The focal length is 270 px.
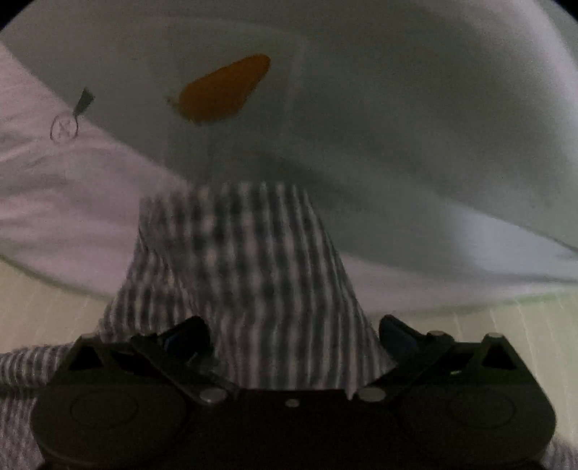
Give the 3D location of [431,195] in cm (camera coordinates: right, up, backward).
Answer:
(7.8, 3.1, -13.7)

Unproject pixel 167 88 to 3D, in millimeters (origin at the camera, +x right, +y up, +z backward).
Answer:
(-68, 85, -113)

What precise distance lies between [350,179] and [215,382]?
119mm

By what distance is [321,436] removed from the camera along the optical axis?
43 mm

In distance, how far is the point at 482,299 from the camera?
0.169 m

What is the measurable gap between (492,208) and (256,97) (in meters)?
0.152

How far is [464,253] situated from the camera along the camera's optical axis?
6.37 inches

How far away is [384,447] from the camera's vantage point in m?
0.038

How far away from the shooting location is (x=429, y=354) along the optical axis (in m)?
0.071

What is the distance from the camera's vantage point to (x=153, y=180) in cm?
16.0

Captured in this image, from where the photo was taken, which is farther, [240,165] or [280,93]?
[240,165]

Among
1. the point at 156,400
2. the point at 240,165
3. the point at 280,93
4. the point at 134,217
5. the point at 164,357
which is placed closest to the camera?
the point at 156,400

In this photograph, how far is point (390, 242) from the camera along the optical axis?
163mm

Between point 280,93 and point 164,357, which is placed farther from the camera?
point 280,93

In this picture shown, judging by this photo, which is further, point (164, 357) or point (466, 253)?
point (466, 253)

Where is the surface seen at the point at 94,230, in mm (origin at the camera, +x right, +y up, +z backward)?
(-156, 14, -168)

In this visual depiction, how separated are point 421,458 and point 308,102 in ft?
0.434

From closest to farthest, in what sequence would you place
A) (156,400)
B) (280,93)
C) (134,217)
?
(156,400), (280,93), (134,217)

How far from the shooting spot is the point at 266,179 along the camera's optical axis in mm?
146

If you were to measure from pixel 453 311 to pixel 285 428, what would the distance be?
0.171 metres

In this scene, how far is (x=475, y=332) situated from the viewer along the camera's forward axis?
0.158 m

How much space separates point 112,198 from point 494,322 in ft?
1.001
